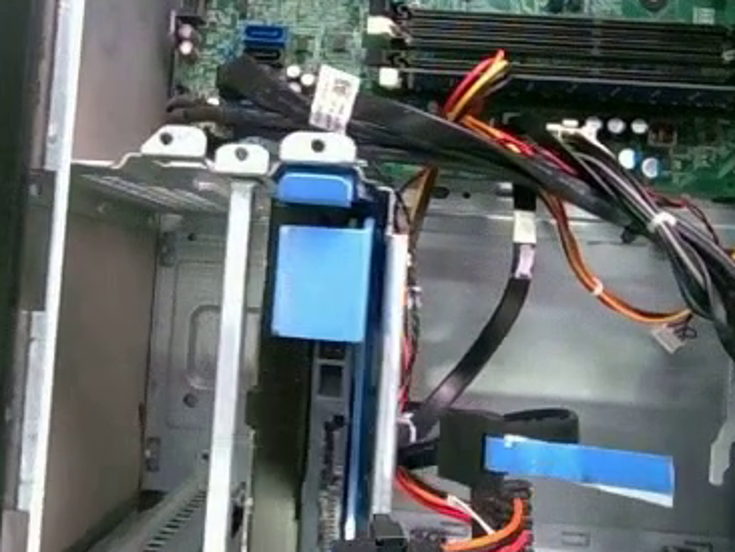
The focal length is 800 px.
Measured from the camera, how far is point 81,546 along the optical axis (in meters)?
0.254

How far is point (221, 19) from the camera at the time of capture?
32.9 cm

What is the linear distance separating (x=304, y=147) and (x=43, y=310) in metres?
0.070

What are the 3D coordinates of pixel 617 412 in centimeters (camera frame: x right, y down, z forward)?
(10.6, 5.8, 34.4)

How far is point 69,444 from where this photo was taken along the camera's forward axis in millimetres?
243

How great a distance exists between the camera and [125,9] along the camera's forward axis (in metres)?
0.273

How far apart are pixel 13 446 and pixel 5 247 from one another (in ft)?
0.147

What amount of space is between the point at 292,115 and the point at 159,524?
14.9cm

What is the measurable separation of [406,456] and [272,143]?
0.403 ft

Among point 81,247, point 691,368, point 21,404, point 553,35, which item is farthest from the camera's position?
point 691,368

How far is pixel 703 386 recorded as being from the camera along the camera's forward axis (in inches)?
13.51

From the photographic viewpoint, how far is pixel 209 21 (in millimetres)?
329

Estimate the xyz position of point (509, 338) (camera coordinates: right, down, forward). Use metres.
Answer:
(0.060, 0.027, 0.345)

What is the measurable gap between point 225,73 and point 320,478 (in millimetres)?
160

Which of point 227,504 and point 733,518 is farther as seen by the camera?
point 733,518

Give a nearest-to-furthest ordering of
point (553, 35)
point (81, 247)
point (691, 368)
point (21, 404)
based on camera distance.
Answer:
point (21, 404)
point (81, 247)
point (553, 35)
point (691, 368)

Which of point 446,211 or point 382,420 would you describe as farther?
point 446,211

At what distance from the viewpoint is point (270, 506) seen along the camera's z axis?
0.630 ft

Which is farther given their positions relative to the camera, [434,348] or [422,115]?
[434,348]

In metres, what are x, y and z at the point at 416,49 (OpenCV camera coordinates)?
(0.020, -0.092, 0.322)

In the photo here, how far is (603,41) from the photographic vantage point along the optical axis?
32.1 centimetres

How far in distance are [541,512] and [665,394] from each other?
7.3cm

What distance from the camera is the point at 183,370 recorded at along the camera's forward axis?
34.4 cm
